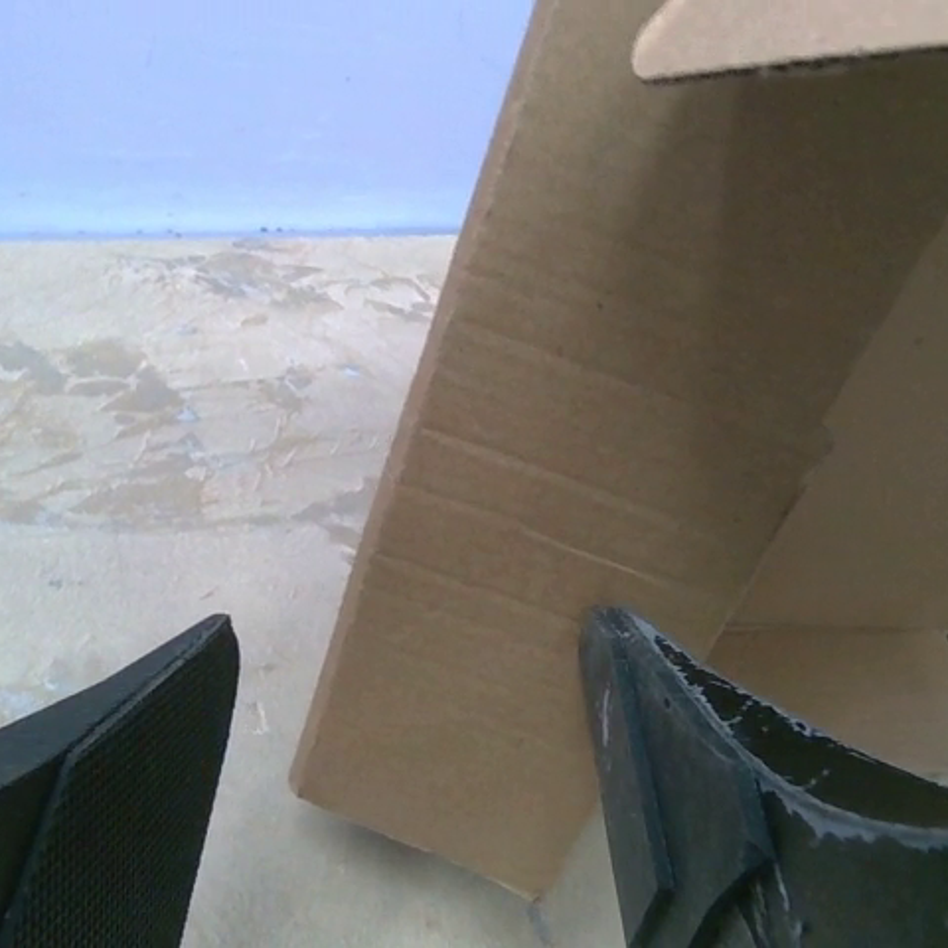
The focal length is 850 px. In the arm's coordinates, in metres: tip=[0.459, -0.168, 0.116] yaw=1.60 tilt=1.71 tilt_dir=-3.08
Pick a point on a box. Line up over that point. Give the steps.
Box: pixel (899, 403)
Where the gripper would land: (413, 643)
Offset right in the picture ≈ 0.144 m
Offset up in the picture ≈ 0.114 m
Picture right, in the arm's axes = (cos(yaw), sin(yaw)) = (cos(1.60), sin(1.60)) = (-0.029, 1.000)
Picture up, in the arm's axes = (-sin(yaw), cos(yaw)) = (-1.000, -0.029)
Move = offset right × picture right + offset up × picture up = 0.144 × (-0.029, 1.000) + 0.114 × (-1.000, -0.029) = (-0.118, 0.141) m
Goal = tip + move = (0.459, -0.168) + (-0.118, 0.141) = (0.341, -0.027) m
Distance to move = √((-0.118)² + 0.141²) = 0.184 m
Lined up before moving (within 0.02 m)? 0.184 ≥ 0.02, so no
